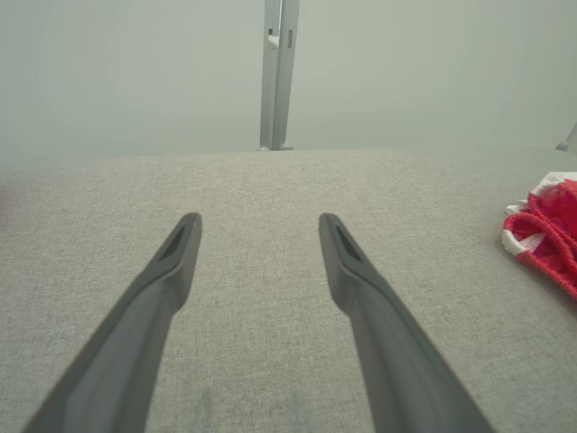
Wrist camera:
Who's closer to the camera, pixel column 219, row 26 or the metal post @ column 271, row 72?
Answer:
It's pixel column 219, row 26.
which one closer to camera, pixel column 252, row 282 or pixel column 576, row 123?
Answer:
Pixel column 252, row 282, it seems.
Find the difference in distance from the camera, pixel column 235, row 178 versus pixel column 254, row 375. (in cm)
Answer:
Around 17cm deeper.
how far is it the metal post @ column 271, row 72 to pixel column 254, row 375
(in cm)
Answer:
Around 64cm.
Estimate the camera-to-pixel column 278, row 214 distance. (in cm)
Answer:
About 28cm.
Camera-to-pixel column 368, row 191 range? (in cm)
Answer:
Close to 33cm.
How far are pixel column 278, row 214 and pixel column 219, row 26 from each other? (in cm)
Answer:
The distance is about 50cm.
